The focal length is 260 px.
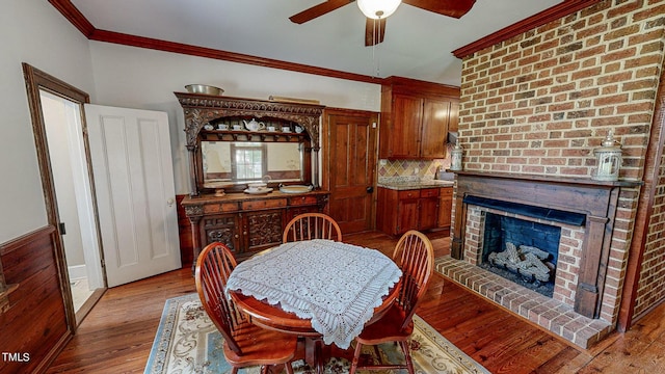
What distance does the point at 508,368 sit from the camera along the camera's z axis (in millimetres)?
1672

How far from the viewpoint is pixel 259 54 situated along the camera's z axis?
3195 millimetres

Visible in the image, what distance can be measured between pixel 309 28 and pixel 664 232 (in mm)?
3558

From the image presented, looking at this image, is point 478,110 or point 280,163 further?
point 280,163

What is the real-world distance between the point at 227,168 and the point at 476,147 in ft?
10.0

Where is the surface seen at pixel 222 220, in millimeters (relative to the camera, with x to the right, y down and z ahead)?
(-1289, 397, 3021)

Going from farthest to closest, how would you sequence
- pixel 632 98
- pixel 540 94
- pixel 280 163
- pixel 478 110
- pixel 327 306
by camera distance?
1. pixel 280 163
2. pixel 478 110
3. pixel 540 94
4. pixel 632 98
5. pixel 327 306

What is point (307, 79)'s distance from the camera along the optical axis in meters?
3.71

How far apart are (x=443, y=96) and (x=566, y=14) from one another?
2.40 meters

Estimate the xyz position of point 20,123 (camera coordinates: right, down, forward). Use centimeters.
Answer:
(-195, -40, 160)

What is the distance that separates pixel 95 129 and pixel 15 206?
47.7 inches

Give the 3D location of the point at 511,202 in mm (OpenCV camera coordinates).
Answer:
(1736, 146, 2488)

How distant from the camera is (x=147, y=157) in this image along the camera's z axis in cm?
274

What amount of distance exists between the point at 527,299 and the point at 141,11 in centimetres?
423

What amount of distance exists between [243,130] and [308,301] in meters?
2.68

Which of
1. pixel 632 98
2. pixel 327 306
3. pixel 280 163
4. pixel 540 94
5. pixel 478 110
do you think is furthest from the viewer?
pixel 280 163

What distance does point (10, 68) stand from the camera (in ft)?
5.02

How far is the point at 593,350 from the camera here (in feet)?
5.93

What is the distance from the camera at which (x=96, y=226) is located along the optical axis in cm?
252

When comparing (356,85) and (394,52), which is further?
(356,85)

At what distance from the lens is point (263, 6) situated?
2.15m

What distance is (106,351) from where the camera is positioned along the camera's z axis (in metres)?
1.80

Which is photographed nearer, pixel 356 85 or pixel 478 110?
pixel 478 110
